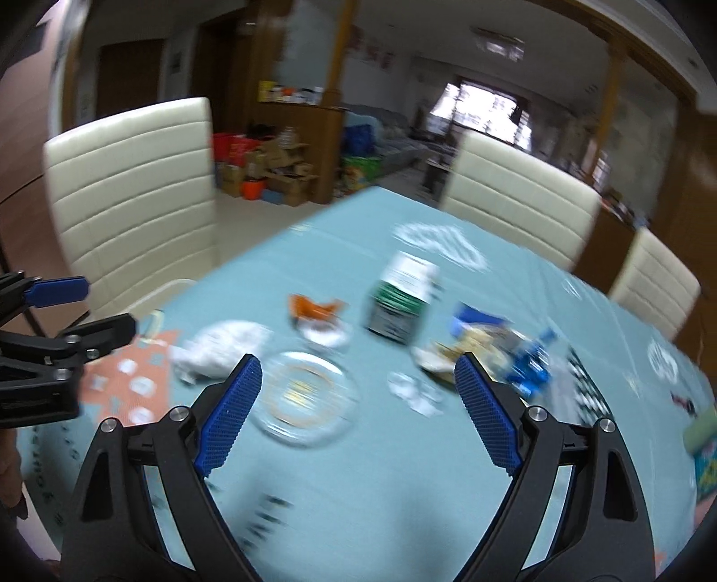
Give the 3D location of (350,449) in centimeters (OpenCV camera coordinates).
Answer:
(-0.5, 11.5, 17.3)

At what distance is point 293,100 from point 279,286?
2.38 meters

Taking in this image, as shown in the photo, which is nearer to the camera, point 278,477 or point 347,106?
point 278,477

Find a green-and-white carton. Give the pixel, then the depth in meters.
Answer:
(401, 298), 0.253 meters

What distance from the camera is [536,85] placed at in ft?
10.11

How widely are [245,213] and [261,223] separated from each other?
231 millimetres

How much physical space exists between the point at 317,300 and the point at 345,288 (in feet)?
0.13

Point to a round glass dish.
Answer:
[305, 399]

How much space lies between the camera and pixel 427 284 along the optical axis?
0.922 ft

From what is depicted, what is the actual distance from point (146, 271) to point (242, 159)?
1923 mm

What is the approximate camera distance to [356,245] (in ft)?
1.28

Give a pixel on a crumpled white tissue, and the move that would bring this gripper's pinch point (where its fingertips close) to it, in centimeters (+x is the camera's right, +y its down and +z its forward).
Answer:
(224, 352), offset (-10.4, 1.3, 6.3)

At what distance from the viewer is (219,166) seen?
213.5 cm

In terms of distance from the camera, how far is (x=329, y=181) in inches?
87.81

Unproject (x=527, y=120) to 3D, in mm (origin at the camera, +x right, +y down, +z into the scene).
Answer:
(3240, -3193, 3825)

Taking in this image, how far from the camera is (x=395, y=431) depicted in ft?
0.62

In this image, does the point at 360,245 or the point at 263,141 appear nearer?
the point at 360,245

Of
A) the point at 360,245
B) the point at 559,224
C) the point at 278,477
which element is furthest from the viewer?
the point at 559,224

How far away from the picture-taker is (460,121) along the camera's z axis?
4512mm

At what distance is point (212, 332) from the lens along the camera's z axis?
0.20 meters
